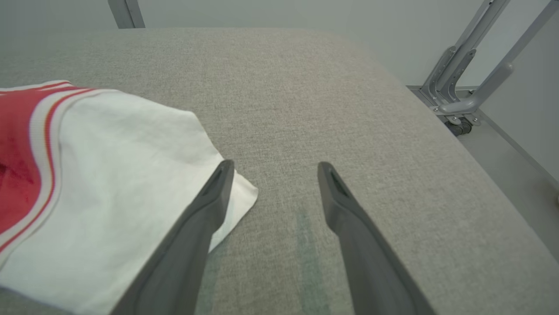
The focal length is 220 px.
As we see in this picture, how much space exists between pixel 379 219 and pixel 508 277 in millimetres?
91

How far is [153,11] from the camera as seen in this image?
0.518 m

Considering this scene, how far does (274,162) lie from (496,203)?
0.590 feet

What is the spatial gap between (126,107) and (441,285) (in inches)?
7.96

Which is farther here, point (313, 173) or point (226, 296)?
point (313, 173)

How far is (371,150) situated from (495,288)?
11.7 cm

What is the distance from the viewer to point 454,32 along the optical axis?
65.4cm

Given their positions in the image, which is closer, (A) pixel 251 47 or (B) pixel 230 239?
(B) pixel 230 239

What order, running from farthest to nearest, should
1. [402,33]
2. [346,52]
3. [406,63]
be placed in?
1. [406,63]
2. [402,33]
3. [346,52]

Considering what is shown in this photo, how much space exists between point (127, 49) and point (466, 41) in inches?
36.24

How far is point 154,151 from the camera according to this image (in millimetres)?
115

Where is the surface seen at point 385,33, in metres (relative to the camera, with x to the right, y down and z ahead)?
(0.325, -0.368, 0.636)

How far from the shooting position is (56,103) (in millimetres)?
98

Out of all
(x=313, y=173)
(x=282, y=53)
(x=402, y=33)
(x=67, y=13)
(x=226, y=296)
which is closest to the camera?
(x=226, y=296)

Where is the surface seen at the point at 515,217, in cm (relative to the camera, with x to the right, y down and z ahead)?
(18.6, 4.9, 15.7)

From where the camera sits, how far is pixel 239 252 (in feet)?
0.378

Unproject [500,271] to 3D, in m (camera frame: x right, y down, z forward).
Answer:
(0.144, 0.075, 0.129)

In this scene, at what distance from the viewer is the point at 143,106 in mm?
116

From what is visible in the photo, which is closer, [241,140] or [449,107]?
[241,140]

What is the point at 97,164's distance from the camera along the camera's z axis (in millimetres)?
101

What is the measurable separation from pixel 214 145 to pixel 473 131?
0.936m

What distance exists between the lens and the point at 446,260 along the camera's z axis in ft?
0.418

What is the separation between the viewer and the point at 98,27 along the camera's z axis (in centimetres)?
50.8
